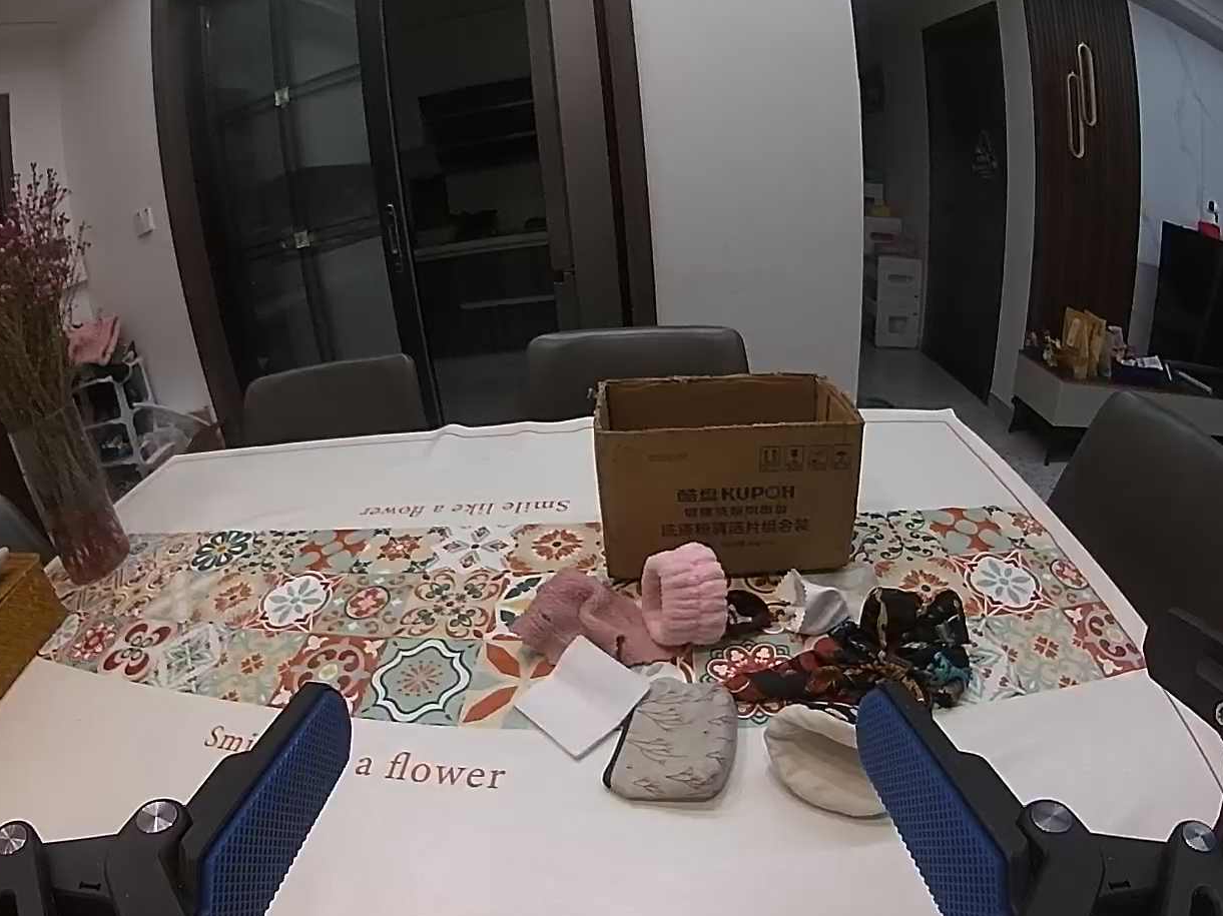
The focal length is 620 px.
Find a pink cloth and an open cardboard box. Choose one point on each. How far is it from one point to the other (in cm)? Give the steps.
Pink cloth: pixel (581, 624), depth: about 50.4 cm
Open cardboard box: pixel (726, 474), depth: about 51.7 cm
Gap in the image plane: about 17.5 cm
Depth gap = 51.7 - 50.4 = 1.3 cm
Total distance = sqrt(gap in the image plane^2 + depth gap^2) = sqrt(17.5^2 + 1.3^2) = 17.5 cm
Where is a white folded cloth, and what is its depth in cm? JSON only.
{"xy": [581, 709], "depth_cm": 44.7}
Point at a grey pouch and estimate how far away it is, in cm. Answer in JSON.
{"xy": [676, 754], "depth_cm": 39.0}
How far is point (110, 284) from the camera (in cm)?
164.0
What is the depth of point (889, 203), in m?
3.54
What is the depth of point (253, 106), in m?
1.44
